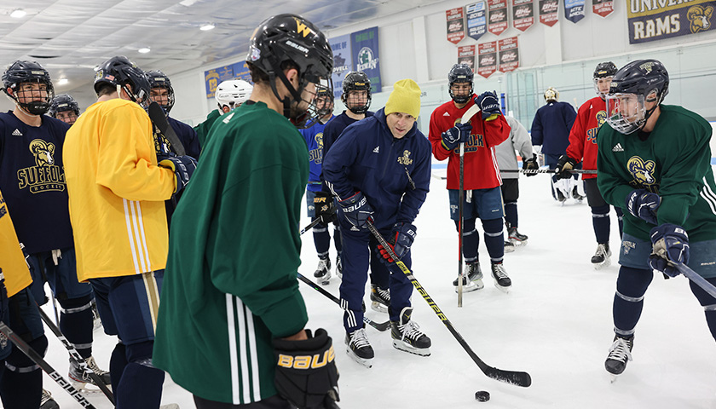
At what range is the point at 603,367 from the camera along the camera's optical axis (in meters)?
2.22

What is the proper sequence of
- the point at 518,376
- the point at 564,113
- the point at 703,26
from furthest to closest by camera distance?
the point at 703,26 > the point at 564,113 > the point at 518,376

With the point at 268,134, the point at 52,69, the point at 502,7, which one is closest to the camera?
the point at 268,134

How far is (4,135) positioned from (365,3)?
9446 mm

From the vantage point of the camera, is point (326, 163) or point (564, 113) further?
point (564, 113)

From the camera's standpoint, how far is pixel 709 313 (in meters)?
1.90

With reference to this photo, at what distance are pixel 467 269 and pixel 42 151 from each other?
2539mm

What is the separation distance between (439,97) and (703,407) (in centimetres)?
904

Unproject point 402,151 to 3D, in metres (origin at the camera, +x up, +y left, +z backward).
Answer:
(0.26, -0.22, -2.54)

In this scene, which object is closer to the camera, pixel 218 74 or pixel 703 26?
pixel 703 26

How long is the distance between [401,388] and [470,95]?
191 cm

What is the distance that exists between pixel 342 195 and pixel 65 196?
1.28m

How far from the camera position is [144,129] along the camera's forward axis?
1.64 meters

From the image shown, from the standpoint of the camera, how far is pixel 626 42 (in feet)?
28.3

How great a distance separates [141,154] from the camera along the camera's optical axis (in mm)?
1619

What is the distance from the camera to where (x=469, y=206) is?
11.2 feet

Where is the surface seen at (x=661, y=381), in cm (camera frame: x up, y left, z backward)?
(-71, -122, -206)

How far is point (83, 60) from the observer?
1396cm

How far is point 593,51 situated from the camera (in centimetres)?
909

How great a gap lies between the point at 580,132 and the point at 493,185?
970 millimetres

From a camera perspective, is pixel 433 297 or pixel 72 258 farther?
pixel 433 297

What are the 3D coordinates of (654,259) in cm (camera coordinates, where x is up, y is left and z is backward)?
(-20, -107, -186)

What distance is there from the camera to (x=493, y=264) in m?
3.37
